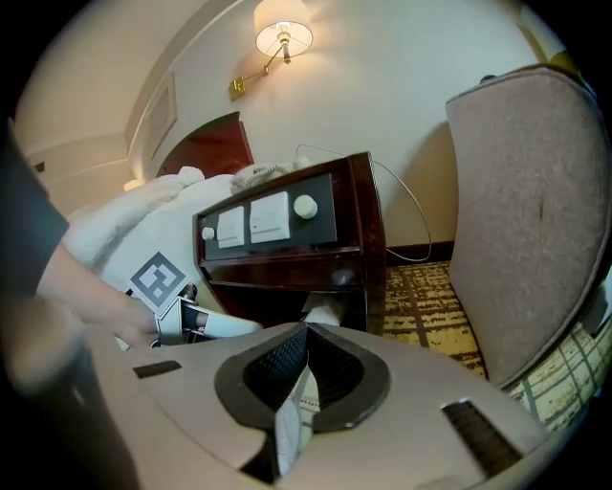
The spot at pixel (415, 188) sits 20.6 in from the camera.
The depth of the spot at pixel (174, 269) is 5.7 in.
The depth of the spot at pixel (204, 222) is 14.6 in.
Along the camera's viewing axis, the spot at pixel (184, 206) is 15.2 in out.
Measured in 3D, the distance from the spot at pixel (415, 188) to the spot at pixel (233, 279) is 30.5 in.
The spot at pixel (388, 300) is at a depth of 20.6 in.
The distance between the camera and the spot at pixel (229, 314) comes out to 17.7 in.
